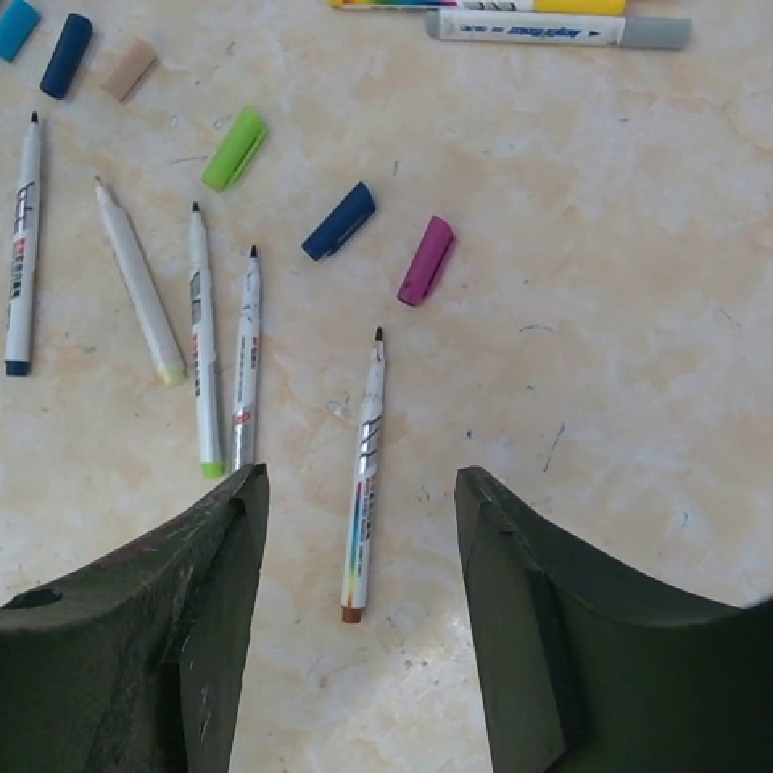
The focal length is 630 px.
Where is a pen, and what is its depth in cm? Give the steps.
Position in the image: (203, 326)
Edges: (193, 207), (213, 476)
Span in the image = sqrt((213 - 193)^2 + (476 - 207)^2) = 270 px
Real span ≈ 13.1 cm
Distance = focal length * real span / span in the image = 630 * 13.1 / 270 = 30.6 cm
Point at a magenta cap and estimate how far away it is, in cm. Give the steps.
Position in the image: (438, 240)
Edges: (410, 305), (447, 222)
Span in the image = sqrt((447 - 410)^2 + (305 - 222)^2) = 91 px
Real span ≈ 4.2 cm
Distance = focal length * real span / span in the image = 630 * 4.2 / 91 = 29.1 cm
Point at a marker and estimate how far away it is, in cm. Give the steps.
Position in the image: (364, 498)
Edges: (351, 622), (378, 327)
Span in the image = sqrt((378 - 351)^2 + (622 - 327)^2) = 296 px
Real span ≈ 13.5 cm
Distance = focal length * real span / span in the image = 630 * 13.5 / 296 = 28.7 cm
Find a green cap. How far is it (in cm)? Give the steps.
Position in the image: (235, 153)
Edges: (213, 189), (258, 115)
Span in the image = sqrt((258 - 213)^2 + (189 - 115)^2) = 87 px
Real span ≈ 4.2 cm
Distance = focal length * real span / span in the image = 630 * 4.2 / 87 = 30.4 cm
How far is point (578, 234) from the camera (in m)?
0.30
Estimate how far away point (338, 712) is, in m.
0.29
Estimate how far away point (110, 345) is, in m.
0.31
